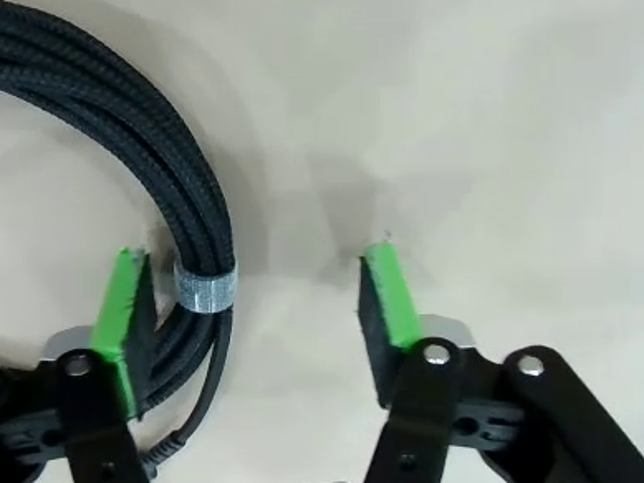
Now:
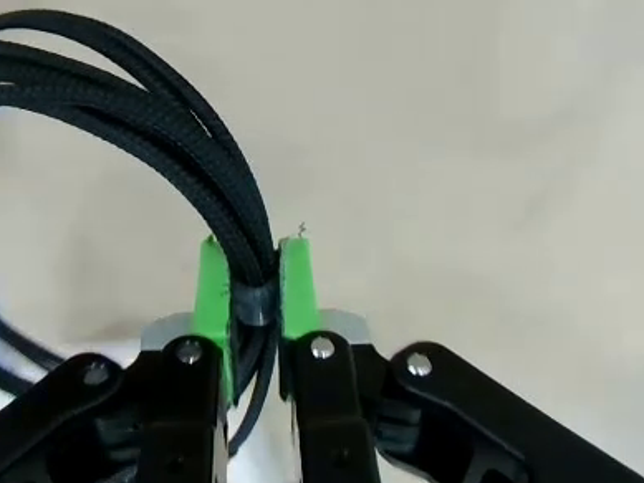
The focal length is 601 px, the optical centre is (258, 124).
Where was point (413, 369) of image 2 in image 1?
on the gripper
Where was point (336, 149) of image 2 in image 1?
hidden
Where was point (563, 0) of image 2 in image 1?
[561, 276]
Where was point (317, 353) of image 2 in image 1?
on the gripper
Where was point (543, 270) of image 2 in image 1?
out of view
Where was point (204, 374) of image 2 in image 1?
on the gripper
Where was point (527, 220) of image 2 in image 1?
out of view
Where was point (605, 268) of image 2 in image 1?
out of view
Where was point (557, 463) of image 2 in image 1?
on the gripper
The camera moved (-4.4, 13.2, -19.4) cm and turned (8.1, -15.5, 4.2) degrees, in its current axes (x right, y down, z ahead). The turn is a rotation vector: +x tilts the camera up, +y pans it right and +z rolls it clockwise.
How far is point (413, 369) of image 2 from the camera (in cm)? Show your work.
In image 1: it moves with the camera, so can't triangulate
Estimated depth ≈ 9.9 cm
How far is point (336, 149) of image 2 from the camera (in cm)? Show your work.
In image 1: hidden, so can't triangulate
Estimated depth ≈ 37.1 cm
